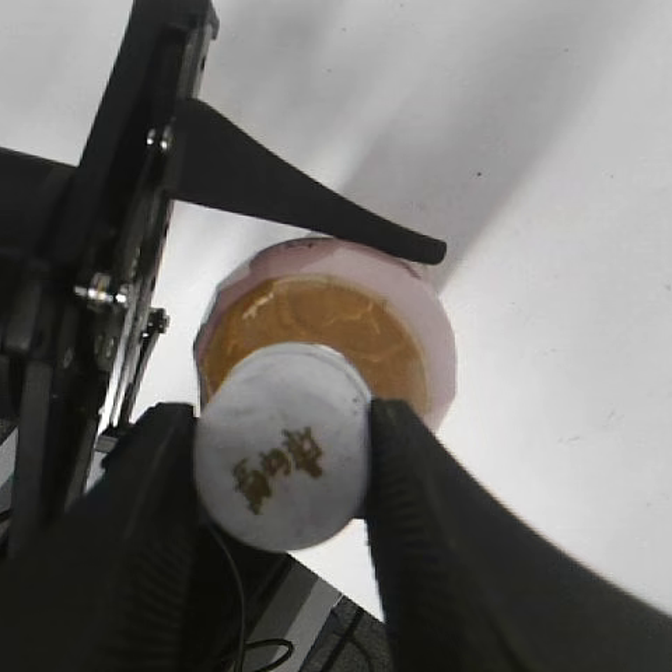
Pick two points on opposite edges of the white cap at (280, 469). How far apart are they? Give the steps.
Real size ~ 3.4 cm
Edges: (277, 552), (285, 342)
Size in the image = sqrt((285 - 277)**2 + (552 - 342)**2) = 210 px
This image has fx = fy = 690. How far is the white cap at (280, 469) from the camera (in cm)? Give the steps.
Depth = focal length * real size / size in the image = 690 * 3.4 / 210 = 11.2 cm
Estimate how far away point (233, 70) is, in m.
0.319
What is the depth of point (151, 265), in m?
0.183
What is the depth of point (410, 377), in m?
0.151
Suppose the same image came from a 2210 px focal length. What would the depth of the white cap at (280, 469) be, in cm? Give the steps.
Depth = focal length * real size / size in the image = 2210 * 3.4 / 210 = 35.8 cm
